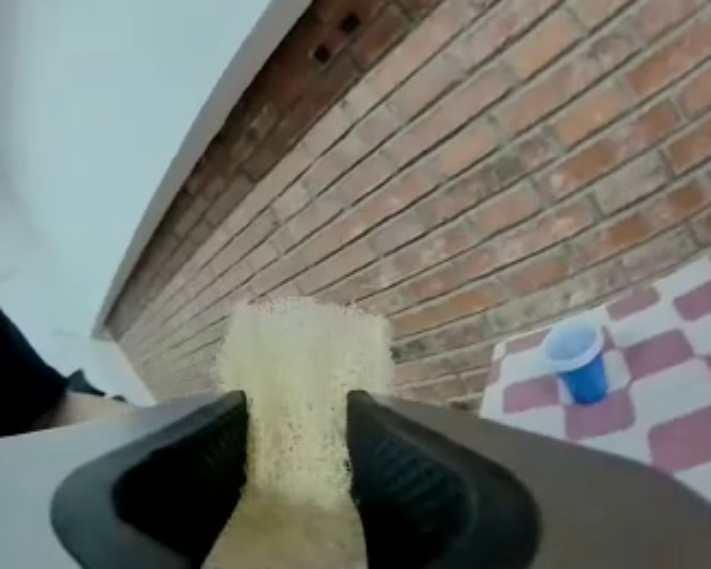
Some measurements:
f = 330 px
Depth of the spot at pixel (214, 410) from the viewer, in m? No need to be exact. 0.08 m
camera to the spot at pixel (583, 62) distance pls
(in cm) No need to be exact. 37 cm
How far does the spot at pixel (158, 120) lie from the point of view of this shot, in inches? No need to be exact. 24 in
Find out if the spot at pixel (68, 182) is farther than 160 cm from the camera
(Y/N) N
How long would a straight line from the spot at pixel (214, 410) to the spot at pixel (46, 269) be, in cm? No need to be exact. 239 cm
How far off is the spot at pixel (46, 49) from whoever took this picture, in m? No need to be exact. 0.64 m
